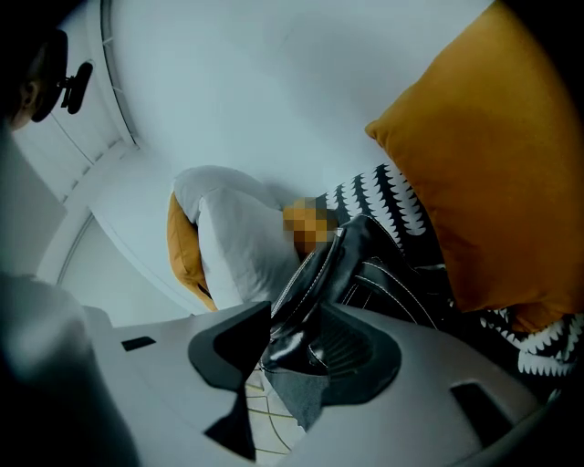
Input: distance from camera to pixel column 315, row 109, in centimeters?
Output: 25 cm or so.
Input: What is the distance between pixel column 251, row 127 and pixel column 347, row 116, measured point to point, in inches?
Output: approx 12 in
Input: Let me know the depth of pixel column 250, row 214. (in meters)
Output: I'd say 0.28 m.
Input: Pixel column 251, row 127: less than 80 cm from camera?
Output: Yep.
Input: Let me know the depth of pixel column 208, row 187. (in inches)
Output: I'd say 11 in.
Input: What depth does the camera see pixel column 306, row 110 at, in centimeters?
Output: The depth is 26 cm.
